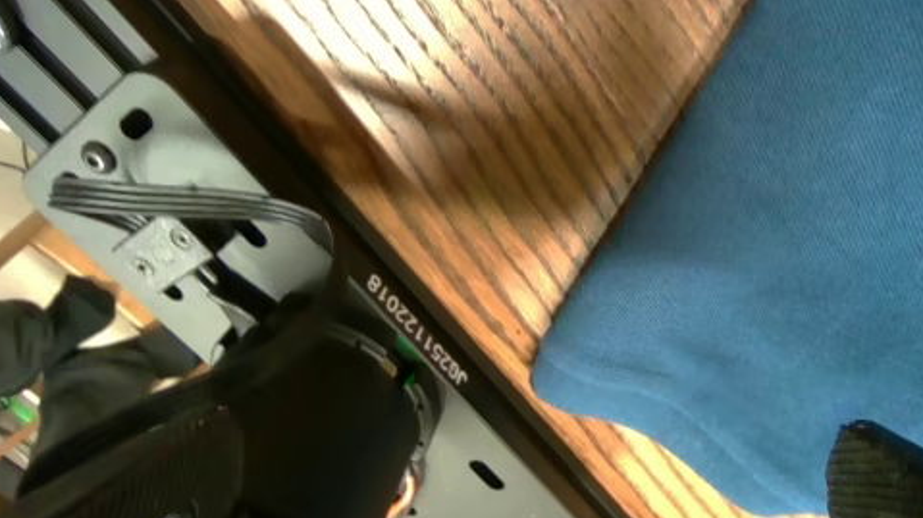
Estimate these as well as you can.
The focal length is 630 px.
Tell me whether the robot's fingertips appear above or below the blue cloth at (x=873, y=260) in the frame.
below
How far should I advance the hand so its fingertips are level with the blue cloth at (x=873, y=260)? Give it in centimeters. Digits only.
7.7
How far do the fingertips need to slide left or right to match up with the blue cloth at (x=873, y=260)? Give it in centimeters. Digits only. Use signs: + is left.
-9.1
